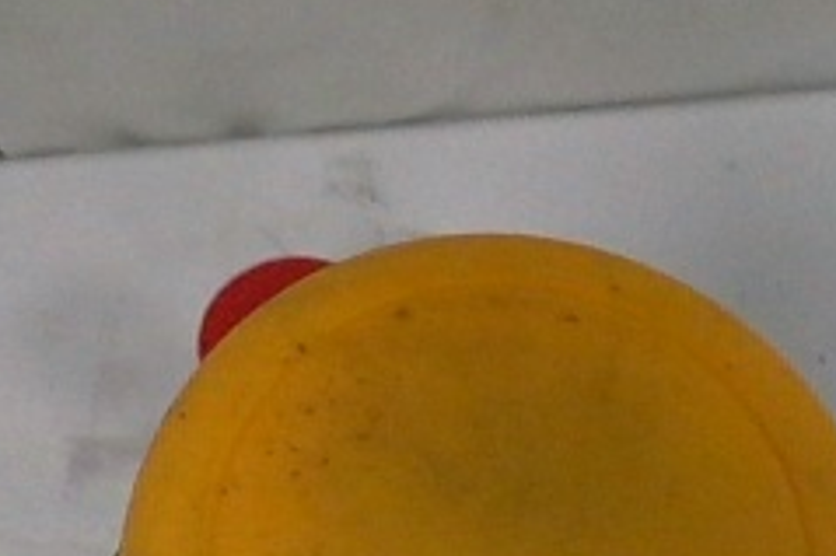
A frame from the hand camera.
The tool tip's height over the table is 22 cm.
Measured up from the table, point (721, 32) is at 4 cm.
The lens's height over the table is 31 cm.
